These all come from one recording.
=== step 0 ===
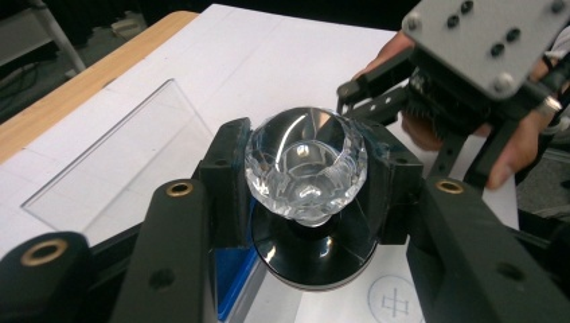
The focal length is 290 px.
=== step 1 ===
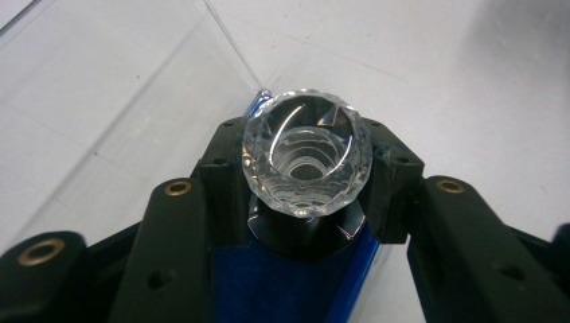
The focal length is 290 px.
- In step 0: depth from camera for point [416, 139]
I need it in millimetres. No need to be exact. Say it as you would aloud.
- two hundred nine millimetres
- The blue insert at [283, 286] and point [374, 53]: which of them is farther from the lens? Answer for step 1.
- point [374, 53]
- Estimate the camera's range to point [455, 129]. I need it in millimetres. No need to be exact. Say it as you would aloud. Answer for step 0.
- one hundred sixty-seven millimetres
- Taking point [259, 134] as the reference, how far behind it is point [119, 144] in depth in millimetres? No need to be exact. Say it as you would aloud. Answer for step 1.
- sixty-one millimetres
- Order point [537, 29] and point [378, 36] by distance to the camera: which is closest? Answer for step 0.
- point [537, 29]
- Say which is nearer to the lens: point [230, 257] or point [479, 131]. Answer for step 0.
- point [479, 131]
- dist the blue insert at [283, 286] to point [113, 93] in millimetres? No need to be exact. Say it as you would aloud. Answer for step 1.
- one hundred forty-nine millimetres
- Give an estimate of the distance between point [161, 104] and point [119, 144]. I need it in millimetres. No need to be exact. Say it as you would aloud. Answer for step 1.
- thirty-three millimetres
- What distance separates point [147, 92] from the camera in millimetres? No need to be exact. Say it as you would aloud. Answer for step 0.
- three hundred eighty-six millimetres
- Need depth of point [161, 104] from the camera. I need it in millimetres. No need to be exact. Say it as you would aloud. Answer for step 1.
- one hundred seventy-one millimetres
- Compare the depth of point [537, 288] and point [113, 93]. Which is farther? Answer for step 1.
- point [113, 93]
